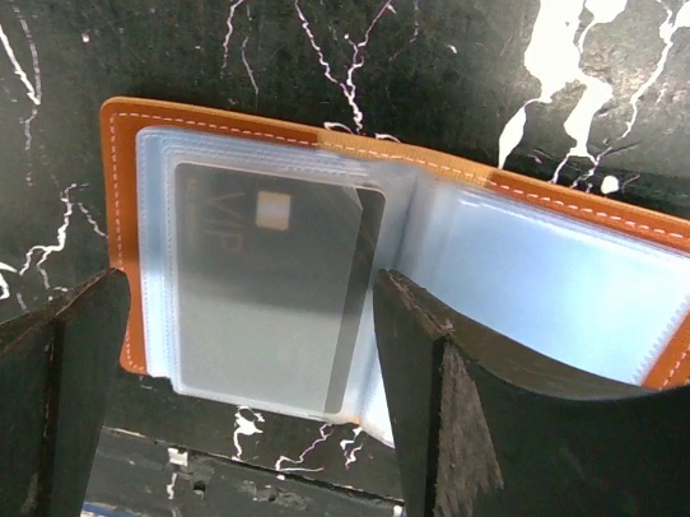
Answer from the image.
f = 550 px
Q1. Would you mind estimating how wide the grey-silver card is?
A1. roughly 5.4 cm

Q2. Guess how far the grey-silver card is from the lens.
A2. roughly 14.8 cm

